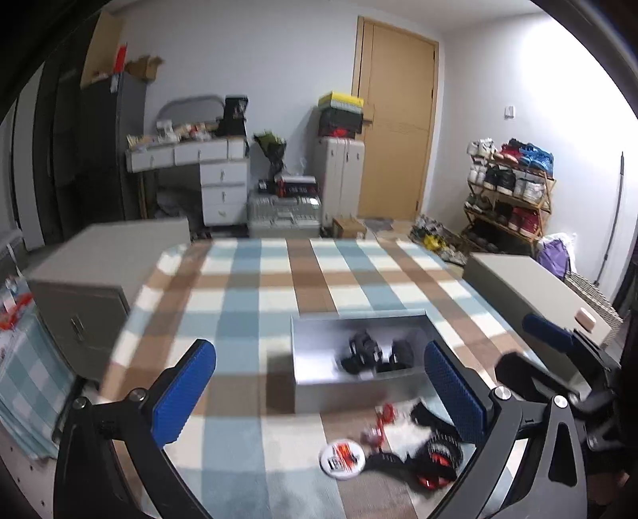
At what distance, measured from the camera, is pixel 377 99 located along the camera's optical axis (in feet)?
5.960

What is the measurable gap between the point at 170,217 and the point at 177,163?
0.454 metres

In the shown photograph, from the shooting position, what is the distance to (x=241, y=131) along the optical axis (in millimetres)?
1474

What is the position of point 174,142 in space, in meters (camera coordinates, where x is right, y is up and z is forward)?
(-1.009, 0.911, 1.318)

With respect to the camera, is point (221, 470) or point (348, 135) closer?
point (221, 470)

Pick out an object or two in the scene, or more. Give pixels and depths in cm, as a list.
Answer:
- table (255,280): 46.1 cm
- round white-and-red badge (341,457): 18.6 cm
- grey open box (319,389): 21.4 cm
- wooden door (395,120): 194.4 cm
- shoe rack (510,188): 111.2 cm

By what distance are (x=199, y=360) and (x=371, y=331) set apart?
250 mm

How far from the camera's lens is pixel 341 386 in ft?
0.705

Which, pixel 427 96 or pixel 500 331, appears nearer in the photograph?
pixel 500 331

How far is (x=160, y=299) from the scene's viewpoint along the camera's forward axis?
1.220ft

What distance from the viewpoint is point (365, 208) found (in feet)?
7.780

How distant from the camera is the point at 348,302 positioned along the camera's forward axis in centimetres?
42.2

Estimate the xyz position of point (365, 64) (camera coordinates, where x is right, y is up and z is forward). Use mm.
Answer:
(415, 1901, 1611)

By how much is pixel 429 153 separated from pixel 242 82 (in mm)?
1930

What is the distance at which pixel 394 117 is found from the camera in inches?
75.83

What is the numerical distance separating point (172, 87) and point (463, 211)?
111.15 inches

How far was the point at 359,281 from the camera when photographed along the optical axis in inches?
19.14

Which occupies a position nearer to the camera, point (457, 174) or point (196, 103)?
point (196, 103)
